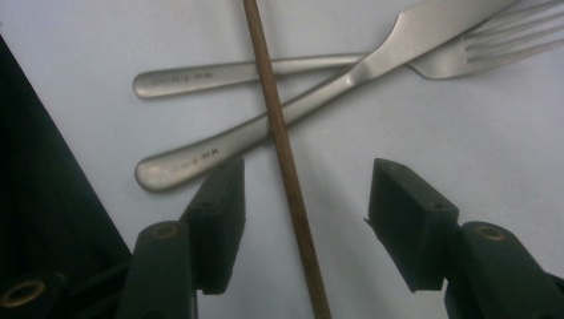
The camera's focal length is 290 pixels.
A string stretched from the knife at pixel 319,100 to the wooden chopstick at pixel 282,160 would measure 3.2 cm.
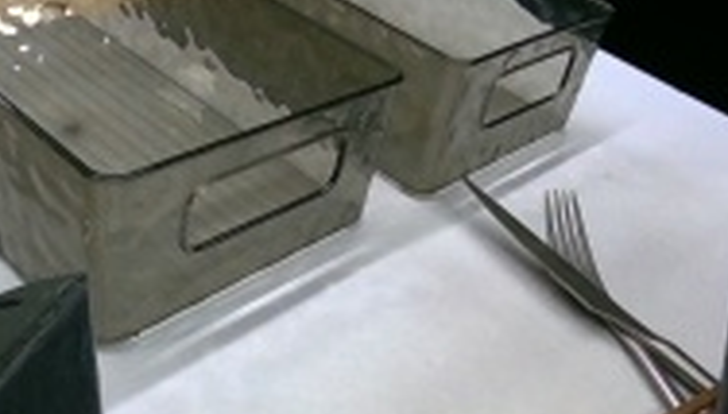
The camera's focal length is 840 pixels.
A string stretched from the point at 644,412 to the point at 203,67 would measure 27.5 cm.
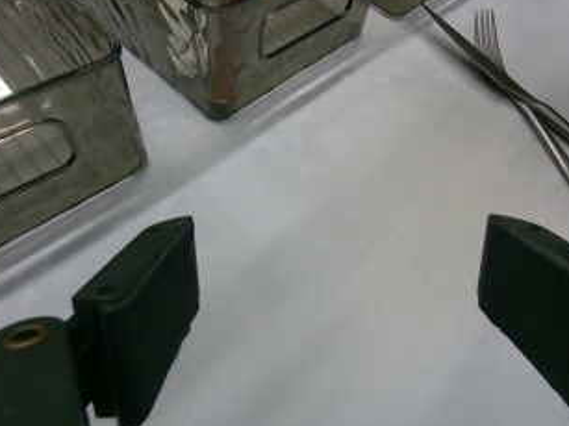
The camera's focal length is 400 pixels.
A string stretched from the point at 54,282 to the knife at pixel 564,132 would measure 32.8 cm.
